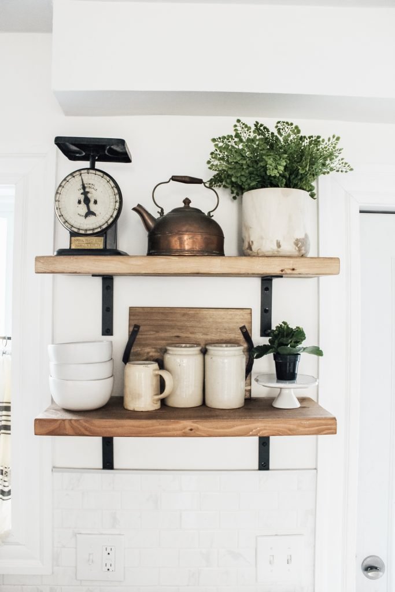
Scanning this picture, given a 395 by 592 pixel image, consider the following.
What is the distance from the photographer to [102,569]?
1197 millimetres

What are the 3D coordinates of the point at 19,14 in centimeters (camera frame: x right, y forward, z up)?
(-48, 115, 77)

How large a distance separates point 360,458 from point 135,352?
774 millimetres

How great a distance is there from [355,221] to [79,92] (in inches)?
33.2

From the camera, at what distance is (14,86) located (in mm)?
1230

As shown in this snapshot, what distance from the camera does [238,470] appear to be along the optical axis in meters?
1.22

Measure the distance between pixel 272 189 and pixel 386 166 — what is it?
1.48 ft

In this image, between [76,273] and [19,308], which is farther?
[19,308]

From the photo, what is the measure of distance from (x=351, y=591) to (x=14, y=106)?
5.55 ft

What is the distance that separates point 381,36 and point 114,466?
138 centimetres

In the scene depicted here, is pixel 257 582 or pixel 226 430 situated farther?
pixel 257 582

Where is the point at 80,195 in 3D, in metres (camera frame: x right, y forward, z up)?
(-0.29, 1.05, 0.25)

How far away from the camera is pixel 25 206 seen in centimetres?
122

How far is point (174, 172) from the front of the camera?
4.01ft

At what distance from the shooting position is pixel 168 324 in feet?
3.95

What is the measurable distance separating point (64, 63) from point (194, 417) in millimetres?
951

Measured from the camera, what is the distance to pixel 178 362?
3.51 ft

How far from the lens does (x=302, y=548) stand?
120cm

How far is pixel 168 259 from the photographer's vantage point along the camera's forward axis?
0.99 m

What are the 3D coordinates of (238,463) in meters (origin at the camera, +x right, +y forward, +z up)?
(0.12, 1.22, -0.48)
